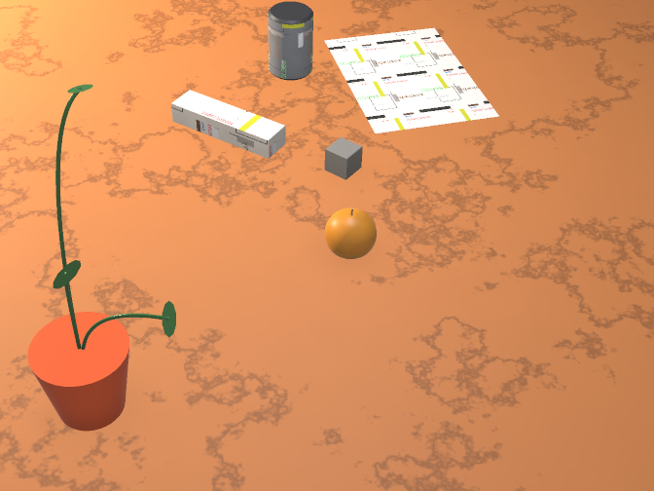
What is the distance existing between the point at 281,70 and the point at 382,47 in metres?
0.213

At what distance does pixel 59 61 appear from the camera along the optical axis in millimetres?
1547

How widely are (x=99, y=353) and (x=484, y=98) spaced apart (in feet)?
2.698

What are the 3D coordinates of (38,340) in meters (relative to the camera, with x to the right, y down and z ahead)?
(-0.302, 0.099, 0.954)

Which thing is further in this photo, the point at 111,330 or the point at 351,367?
the point at 351,367

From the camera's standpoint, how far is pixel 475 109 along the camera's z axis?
4.832 ft

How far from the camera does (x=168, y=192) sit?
129.2 cm

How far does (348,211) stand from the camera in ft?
3.850

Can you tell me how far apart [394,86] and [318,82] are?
127 mm

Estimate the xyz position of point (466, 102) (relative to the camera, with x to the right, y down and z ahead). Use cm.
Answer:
(22.9, -23.3, 148.7)

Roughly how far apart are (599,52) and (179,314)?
0.941 meters

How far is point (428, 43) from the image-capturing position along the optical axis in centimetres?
162.9

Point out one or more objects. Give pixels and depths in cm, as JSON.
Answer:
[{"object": "box", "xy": [229, 124], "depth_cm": 136.2}, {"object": "can", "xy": [290, 40], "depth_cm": 146.9}, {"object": "block", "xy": [343, 158], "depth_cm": 130.3}]

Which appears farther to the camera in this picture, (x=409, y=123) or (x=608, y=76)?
(x=608, y=76)

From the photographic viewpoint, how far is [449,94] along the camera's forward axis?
4.931 feet

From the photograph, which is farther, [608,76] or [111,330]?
[608,76]

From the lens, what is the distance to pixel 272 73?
60.20 inches

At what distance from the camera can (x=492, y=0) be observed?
5.775 feet
